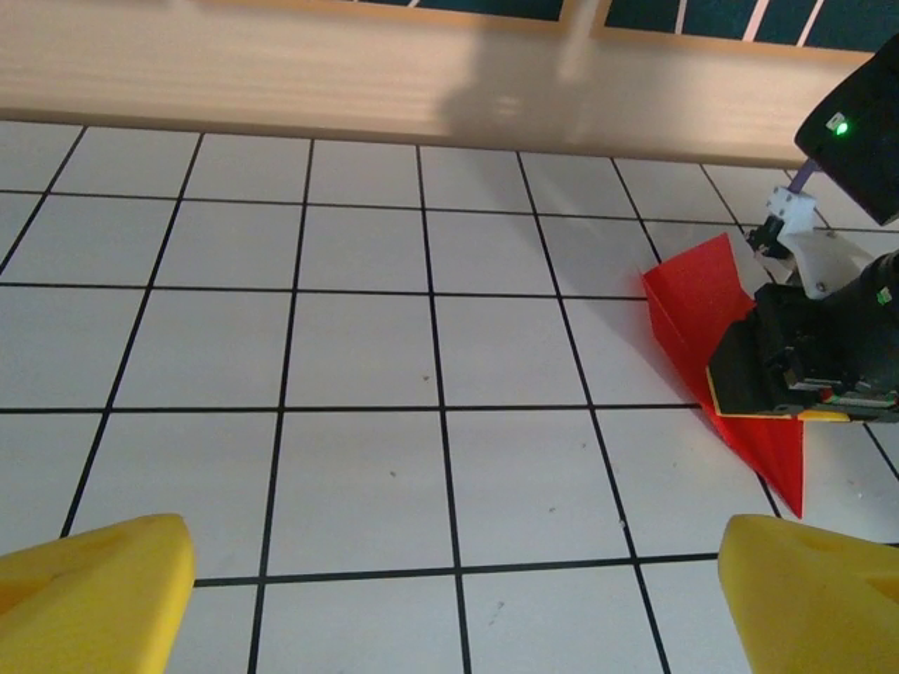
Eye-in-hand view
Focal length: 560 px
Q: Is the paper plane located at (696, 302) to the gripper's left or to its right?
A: right
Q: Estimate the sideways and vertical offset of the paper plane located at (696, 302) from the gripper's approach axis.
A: right 7.1 in; down 3.3 in
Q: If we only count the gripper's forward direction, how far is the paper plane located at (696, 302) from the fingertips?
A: 12.3 in
